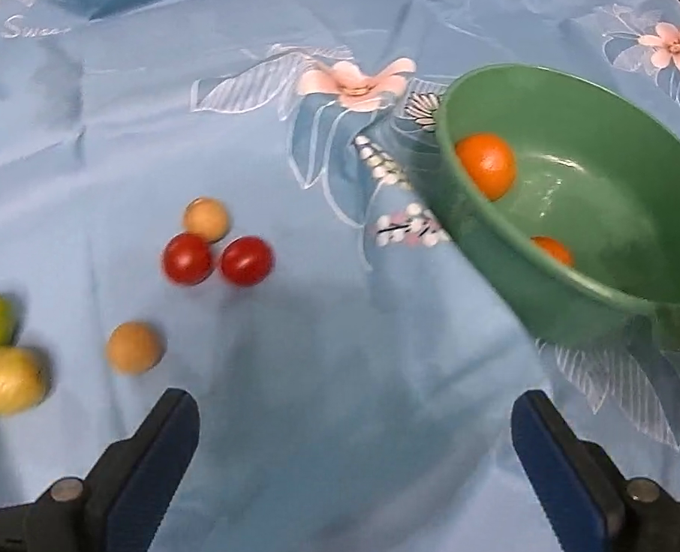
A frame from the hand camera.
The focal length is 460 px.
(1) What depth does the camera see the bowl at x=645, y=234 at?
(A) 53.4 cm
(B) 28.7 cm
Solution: (B)
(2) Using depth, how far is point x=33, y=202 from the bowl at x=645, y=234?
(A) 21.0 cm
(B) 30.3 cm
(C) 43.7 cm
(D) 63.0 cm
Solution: (C)
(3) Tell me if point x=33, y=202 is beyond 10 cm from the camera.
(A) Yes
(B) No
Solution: (A)
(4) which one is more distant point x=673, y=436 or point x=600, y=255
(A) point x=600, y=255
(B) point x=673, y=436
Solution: (A)
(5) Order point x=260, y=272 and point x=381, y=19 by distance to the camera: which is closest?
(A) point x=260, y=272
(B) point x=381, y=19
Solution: (A)
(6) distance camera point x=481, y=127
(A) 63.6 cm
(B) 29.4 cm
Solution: (B)
